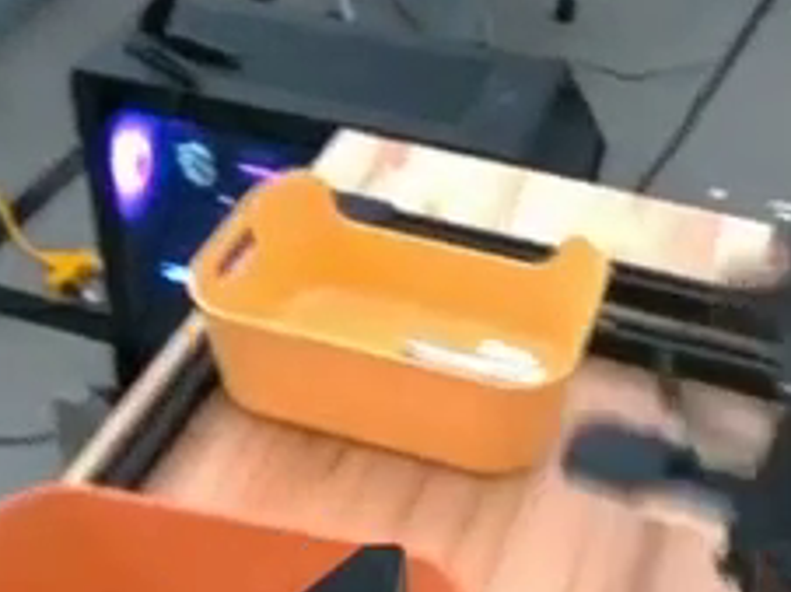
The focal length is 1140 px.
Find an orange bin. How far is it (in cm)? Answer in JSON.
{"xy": [355, 359], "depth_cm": 55.3}
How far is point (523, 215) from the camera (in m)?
0.773
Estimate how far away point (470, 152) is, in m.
1.167
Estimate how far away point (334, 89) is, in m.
1.235
